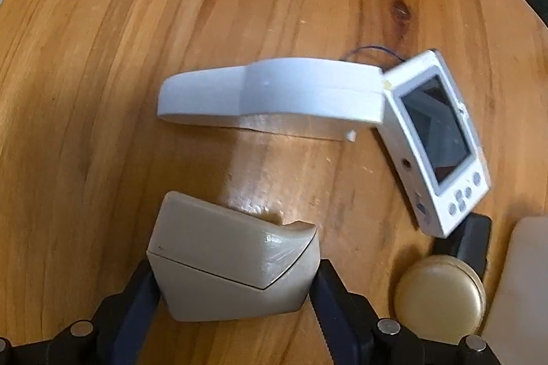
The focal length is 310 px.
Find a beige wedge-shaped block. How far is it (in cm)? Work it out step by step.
Position in the image: (231, 268)
Endpoints: (147, 249), (310, 288)
Apparent size = √((310 - 147)² + (288 - 249)²) = 168 px
Physical size ≈ 5.8 cm
Depth = focal length × physical size / apparent size = 310 × 5.8 / 168 = 10.7 cm
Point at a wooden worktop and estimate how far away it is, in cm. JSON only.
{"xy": [130, 25], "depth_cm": 13.4}
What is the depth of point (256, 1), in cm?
14.4
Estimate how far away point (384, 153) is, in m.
0.154
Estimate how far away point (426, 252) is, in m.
0.159
